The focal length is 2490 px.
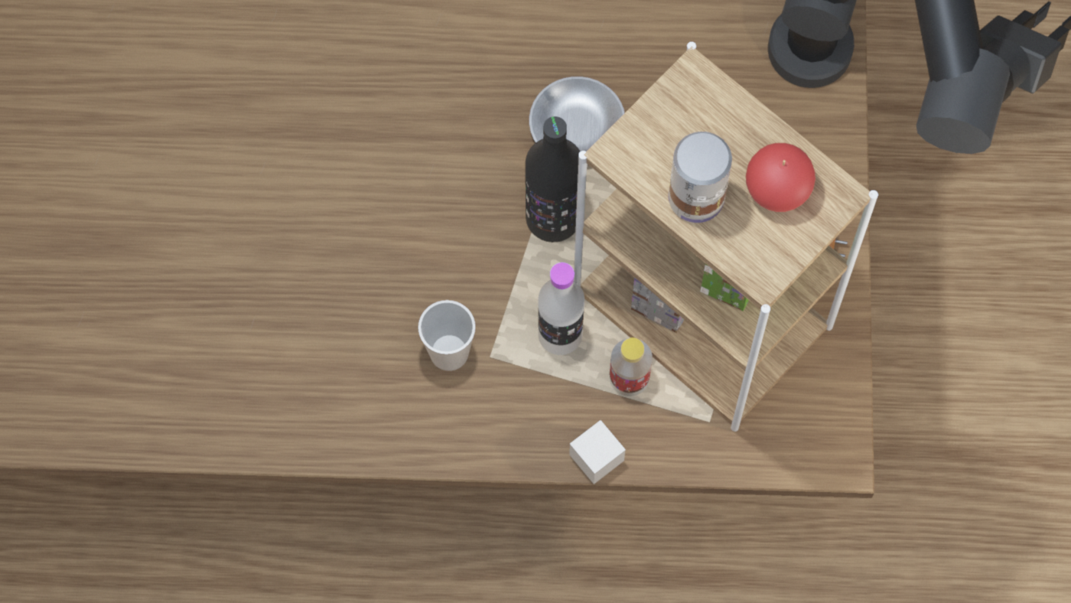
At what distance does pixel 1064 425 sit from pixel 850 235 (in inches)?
29.40

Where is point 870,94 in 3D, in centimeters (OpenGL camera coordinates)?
(56.0, 34.5, -414.8)

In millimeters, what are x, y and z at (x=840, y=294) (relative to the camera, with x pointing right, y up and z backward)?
(394, 9, -3216)

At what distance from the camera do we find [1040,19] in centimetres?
317.9

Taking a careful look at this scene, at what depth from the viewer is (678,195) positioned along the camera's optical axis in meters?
2.845

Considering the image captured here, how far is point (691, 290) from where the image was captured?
10.205 ft

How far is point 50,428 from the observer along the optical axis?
3.303 meters

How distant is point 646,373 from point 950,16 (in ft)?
2.105

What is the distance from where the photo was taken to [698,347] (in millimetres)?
3323

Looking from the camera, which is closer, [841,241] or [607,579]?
[841,241]

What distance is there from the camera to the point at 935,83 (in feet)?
9.668

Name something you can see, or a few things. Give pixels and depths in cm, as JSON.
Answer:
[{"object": "can", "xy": [699, 177], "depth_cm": 278.6}, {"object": "bottle", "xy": [552, 184], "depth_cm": 320.9}]

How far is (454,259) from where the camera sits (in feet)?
11.107

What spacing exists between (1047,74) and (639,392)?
26.82 inches

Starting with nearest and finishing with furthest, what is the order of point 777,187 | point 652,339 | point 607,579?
point 777,187
point 652,339
point 607,579

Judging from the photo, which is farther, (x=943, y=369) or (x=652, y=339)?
(x=943, y=369)

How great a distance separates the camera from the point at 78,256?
3386mm

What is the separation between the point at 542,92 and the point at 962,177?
95.9cm
